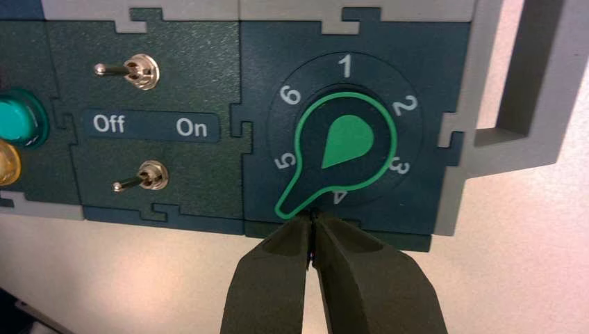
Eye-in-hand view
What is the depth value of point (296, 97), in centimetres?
Roughly 13.8 cm.
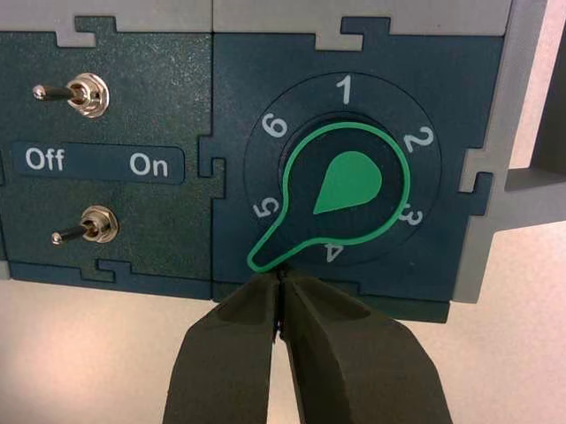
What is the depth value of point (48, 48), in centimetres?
Roughly 13.8 cm.
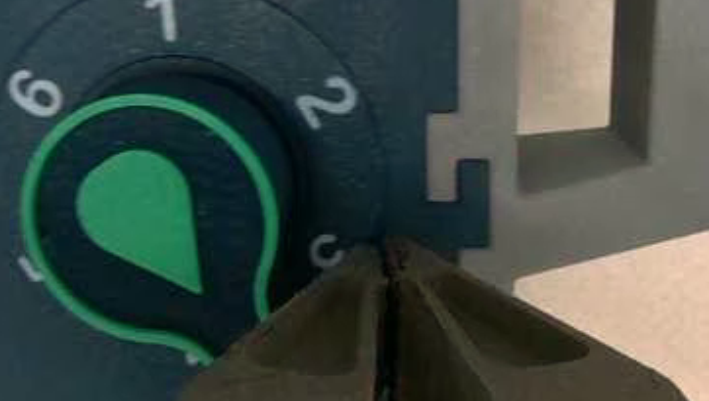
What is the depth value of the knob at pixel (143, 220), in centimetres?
Roughly 13.0 cm.
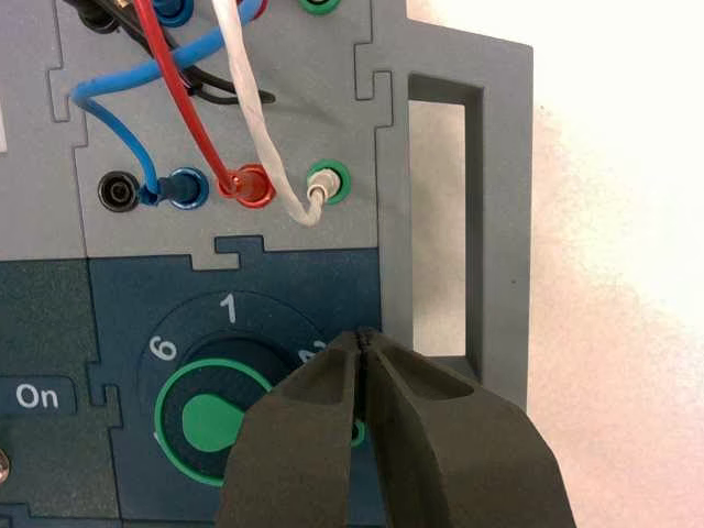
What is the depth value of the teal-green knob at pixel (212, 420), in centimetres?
Roughly 13.9 cm.
